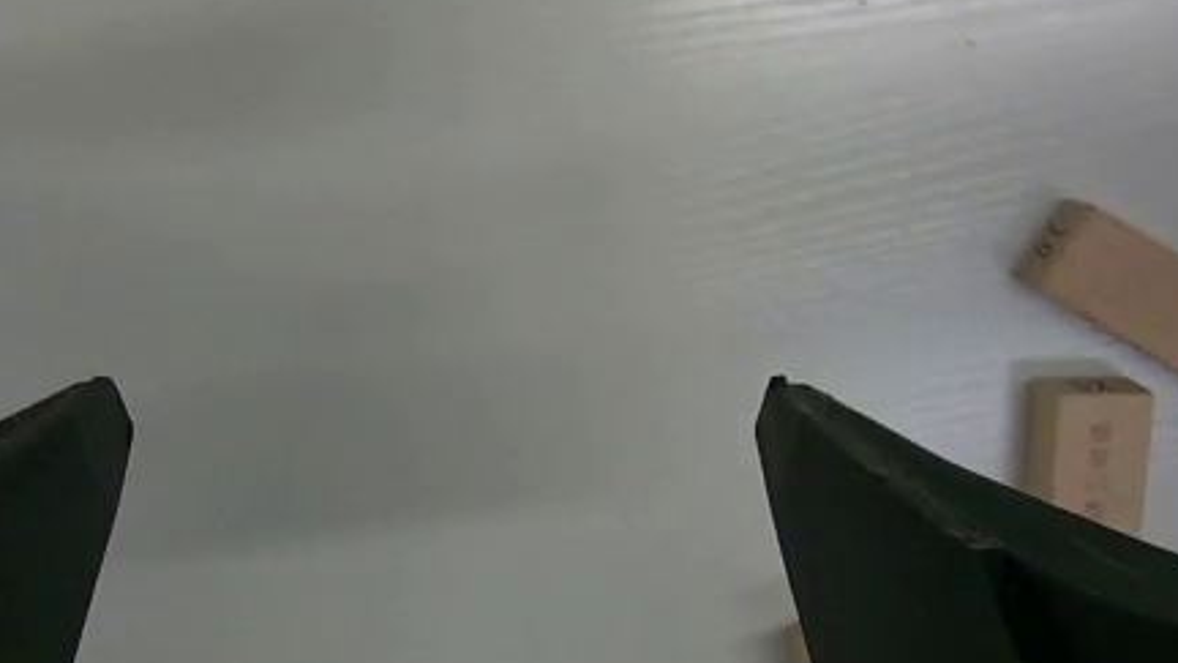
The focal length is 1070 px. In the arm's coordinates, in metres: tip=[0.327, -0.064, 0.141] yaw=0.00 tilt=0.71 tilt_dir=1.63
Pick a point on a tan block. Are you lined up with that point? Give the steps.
Tan block: at (1089, 260)
Going straight down, the gripper lands at: (484, 257)
Error right in the picture ≈ 0.152 m
Error up in the picture ≈ 0.000 m
Picture right, in the arm's axes = (cos(yaw), sin(yaw)) = (cos(0.00), sin(0.00)) = (1.000, 0.000)
Picture up, in the arm's axes = (-sin(yaw), cos(yaw)) = (0.000, 1.000)
Move = error right × picture right + error up × picture up = 0.152 × (1.000, 0.000) + 0.000 × (0.000, 1.000) = (0.152, 0.000) m
Goal = tip + move = (0.327, -0.064) + (0.152, 0.000) = (0.479, -0.064) m
Length of the move = √(0.152² + 0.000²) = 0.152 m
Lined up (within 0.02 m)? 0.152 ≥ 0.02, so no
